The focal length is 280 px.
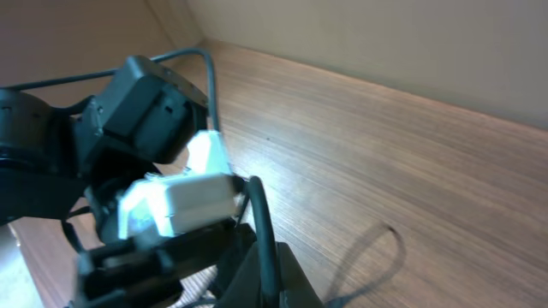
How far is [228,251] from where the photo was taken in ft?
0.651

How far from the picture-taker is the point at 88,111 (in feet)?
0.670

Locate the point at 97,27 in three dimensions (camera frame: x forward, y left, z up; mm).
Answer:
(722, 456, 330)

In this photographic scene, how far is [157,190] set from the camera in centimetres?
12.4

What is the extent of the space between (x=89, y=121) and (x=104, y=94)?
0.023m

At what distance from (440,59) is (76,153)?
1.858ft

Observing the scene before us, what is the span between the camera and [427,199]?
460 millimetres

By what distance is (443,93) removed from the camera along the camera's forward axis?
1.807 ft

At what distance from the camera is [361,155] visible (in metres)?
0.541

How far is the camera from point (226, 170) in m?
0.154

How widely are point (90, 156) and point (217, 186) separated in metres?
0.108

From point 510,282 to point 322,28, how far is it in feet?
1.830

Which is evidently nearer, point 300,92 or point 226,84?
point 300,92

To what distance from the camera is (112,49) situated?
2.520 feet

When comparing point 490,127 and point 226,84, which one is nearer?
point 490,127

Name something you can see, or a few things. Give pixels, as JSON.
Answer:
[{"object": "thin dark cable", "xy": [259, 217]}]

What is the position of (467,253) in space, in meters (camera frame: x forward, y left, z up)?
(0.402, -0.287, -0.147)

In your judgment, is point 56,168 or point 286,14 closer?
point 56,168
